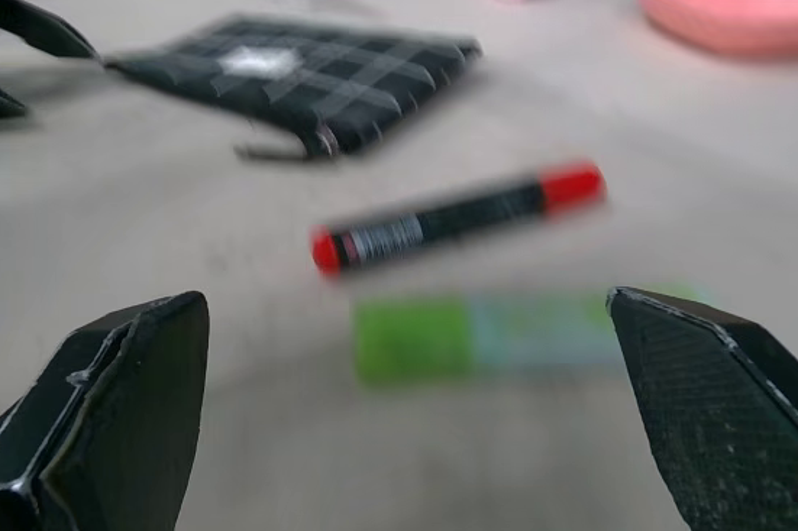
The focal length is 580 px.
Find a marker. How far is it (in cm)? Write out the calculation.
Location: (458, 220)
Edges: (453, 197), (463, 238)
Span in the image = √((463 - 453)² + (238 - 197)²) = 42 px
True span ≈ 1.6 cm
Distance from the camera = focal length × true span / span in the image = 580 × 1.6 / 42 = 22.1 cm
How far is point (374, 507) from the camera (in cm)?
13.8
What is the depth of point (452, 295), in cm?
20.0
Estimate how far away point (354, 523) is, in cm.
13.5
